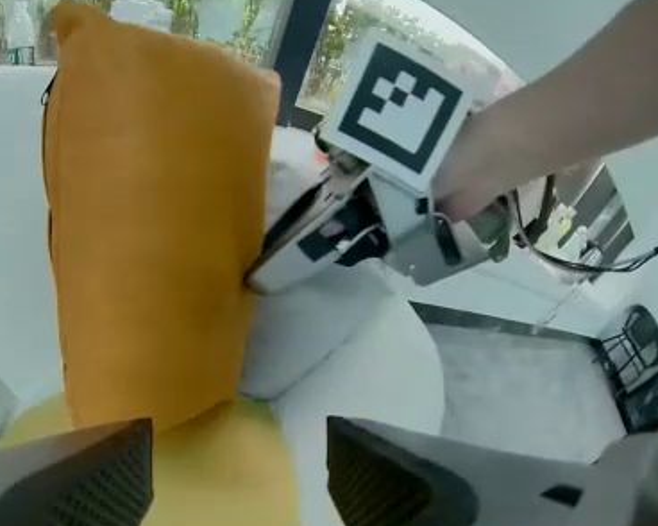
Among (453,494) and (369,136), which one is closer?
(453,494)

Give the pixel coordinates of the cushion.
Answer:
(156, 229)

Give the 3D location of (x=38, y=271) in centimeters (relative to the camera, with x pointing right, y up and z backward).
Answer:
(-27.8, -0.1, -16.6)

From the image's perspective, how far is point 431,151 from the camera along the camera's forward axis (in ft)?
0.472

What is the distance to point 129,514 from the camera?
0.153 ft

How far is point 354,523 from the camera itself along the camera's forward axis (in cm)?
6.7

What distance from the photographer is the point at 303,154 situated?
544 mm

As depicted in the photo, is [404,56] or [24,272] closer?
[404,56]

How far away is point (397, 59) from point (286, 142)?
1.598ft

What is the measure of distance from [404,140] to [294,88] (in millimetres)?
605

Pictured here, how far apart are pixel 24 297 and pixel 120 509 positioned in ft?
0.873

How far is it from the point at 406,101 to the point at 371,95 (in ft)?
0.060

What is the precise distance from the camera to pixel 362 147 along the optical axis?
143 mm

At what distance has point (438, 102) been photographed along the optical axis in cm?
13.5

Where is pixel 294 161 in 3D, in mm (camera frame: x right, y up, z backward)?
(-57, 186, -485)

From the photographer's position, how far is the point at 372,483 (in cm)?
6.3

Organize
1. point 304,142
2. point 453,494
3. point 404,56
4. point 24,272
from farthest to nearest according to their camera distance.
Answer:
point 304,142, point 24,272, point 404,56, point 453,494

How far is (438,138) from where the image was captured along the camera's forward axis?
141 mm
